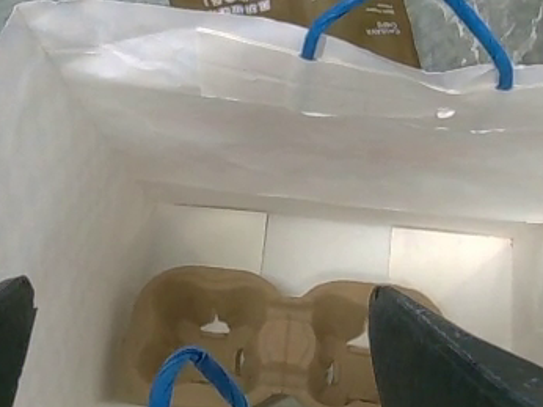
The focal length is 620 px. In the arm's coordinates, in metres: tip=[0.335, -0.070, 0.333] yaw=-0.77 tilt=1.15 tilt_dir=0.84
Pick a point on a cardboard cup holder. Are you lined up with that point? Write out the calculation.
Cardboard cup holder: at (281, 344)
Going straight down, the gripper lands at: (250, 357)
Offset right in the image ~ 0.020 m
Offset up in the image ~ 0.008 m
Image right, in the arm's axes = (cos(yaw), sin(yaw)) = (cos(-0.77), sin(-0.77)) = (0.718, -0.696)
Image up, in the arm's axes = (-sin(yaw), cos(yaw)) = (0.696, 0.718)
Move = offset right * image right + offset up * image up = 0.020 * (0.718, -0.696) + 0.008 * (0.696, 0.718) = (0.020, -0.008) m
Goal = tip + move = (0.335, -0.070) + (0.020, -0.008) = (0.355, -0.078) m
Length of the move = sqrt(0.020**2 + (-0.008)**2) = 0.022 m
Lined up (within 0.02 m)? 0.022 >= 0.02, so no
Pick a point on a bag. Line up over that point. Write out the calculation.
Bag: at (149, 140)
Going straight down, the gripper lands at: (250, 357)
Offset right in the image ~ -0.049 m
Offset up in the image ~ 0.108 m
Image right, in the arm's axes = (cos(yaw), sin(yaw)) = (cos(-0.77), sin(-0.77)) = (0.718, -0.696)
Image up, in the arm's axes = (-sin(yaw), cos(yaw)) = (0.696, 0.718)
Move = offset right * image right + offset up * image up = -0.049 * (0.718, -0.696) + 0.108 * (0.696, 0.718) = (0.040, 0.112) m
Goal = tip + move = (0.335, -0.070) + (0.040, 0.112) = (0.375, 0.042) m
Length of the move = sqrt(0.040**2 + 0.112**2) = 0.119 m
Lined up before moving (within 0.02 m)? 0.119 >= 0.02, so no
